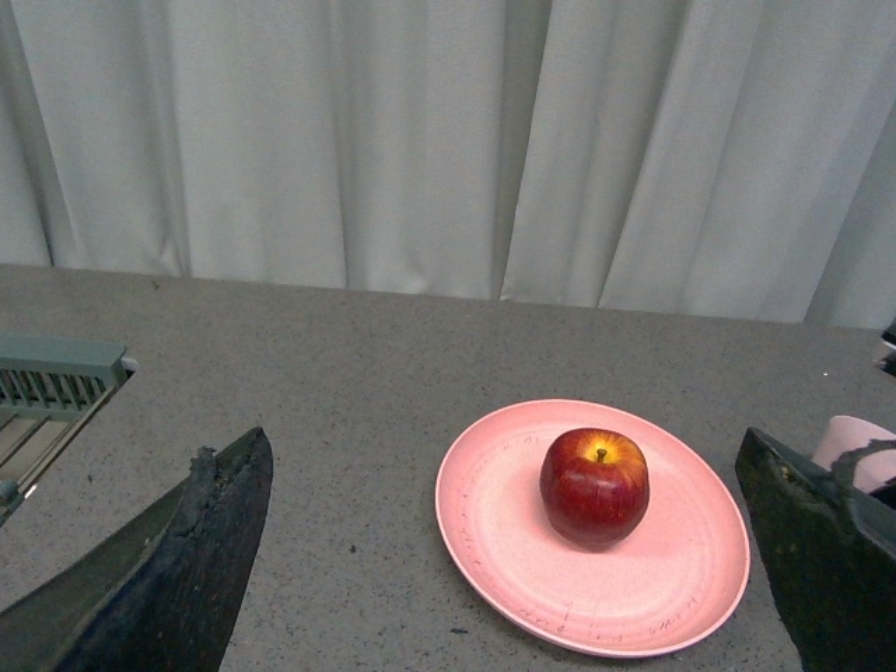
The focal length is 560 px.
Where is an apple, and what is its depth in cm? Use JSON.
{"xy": [595, 483], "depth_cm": 37.2}
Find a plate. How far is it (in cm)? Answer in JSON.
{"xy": [641, 598], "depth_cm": 37.7}
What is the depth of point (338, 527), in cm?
42.0
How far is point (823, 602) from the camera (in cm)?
7.9
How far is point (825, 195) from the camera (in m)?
0.629
